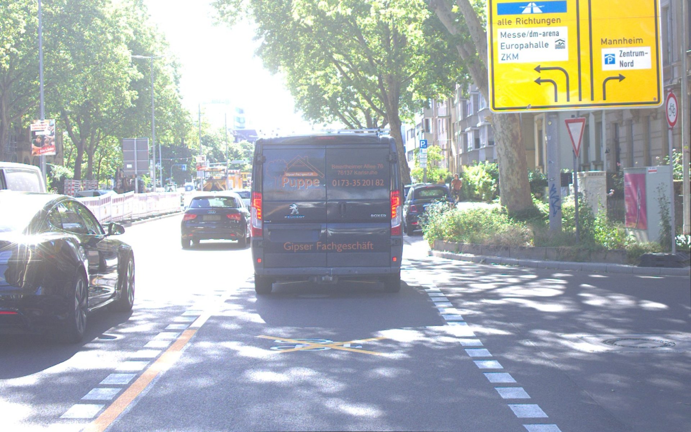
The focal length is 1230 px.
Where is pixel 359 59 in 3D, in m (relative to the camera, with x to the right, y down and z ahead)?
(0.81, -7.58, 61.73)

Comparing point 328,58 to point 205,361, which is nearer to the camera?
point 205,361

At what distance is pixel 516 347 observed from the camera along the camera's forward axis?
11.6 m

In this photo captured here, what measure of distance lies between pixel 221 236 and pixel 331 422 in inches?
916

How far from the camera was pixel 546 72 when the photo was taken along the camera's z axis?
24220 millimetres

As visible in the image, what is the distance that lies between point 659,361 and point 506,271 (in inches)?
416

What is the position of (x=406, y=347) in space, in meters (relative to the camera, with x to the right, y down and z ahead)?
(0.60, 1.28, 11.73)

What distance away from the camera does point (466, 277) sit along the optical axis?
64.8 ft

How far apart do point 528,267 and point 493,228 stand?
14.0 feet

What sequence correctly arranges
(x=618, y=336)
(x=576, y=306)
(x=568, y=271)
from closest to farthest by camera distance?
(x=618, y=336)
(x=576, y=306)
(x=568, y=271)

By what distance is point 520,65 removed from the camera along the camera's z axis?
79.6 ft

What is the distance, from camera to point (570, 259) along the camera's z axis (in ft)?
74.4

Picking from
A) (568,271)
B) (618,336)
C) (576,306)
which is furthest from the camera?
(568,271)

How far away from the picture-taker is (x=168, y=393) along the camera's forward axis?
9075mm

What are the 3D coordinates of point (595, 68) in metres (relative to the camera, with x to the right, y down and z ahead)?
(4.94, -2.79, 24.09)

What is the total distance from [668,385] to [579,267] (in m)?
12.5

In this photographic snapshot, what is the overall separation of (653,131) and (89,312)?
40.3 metres

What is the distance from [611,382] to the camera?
32.3ft

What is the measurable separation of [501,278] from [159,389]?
10.9 m

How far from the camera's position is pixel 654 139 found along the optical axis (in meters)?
48.9

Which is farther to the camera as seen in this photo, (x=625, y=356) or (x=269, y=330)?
(x=269, y=330)

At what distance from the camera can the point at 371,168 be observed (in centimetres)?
1581
